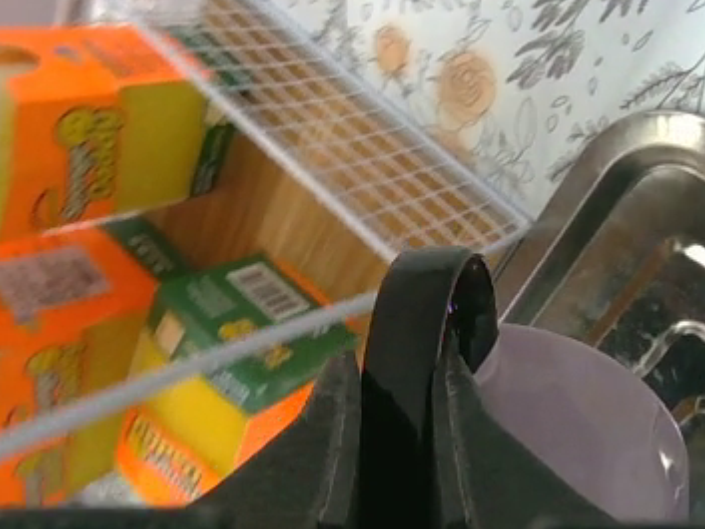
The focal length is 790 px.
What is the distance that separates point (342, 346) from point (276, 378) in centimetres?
4.0

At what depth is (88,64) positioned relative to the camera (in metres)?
0.32

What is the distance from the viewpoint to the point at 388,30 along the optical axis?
0.33 meters

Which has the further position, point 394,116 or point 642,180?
point 394,116

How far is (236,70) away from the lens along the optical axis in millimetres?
362

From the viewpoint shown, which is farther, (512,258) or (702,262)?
(512,258)

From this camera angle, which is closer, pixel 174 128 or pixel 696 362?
pixel 696 362

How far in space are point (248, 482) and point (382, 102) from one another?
27.1cm

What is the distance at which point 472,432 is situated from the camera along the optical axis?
101 millimetres

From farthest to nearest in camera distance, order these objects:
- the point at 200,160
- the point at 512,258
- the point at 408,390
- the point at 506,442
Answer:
the point at 200,160, the point at 512,258, the point at 408,390, the point at 506,442

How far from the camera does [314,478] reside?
8.7 centimetres

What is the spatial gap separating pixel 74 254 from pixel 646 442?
322 millimetres

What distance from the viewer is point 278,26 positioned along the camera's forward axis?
0.36 metres

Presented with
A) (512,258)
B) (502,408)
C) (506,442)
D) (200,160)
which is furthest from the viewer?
(200,160)

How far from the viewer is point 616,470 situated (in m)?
0.15

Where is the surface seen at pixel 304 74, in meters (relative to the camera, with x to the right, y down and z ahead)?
(-0.021, -0.085, 0.354)

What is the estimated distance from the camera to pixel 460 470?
0.09m

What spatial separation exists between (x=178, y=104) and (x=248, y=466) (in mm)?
273

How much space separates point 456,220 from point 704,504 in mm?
141

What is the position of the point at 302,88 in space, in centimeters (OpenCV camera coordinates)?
(-2.2, -7.9, 35.5)

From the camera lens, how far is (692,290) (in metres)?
0.28

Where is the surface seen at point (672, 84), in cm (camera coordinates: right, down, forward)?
(11.1, -6.3, 26.6)
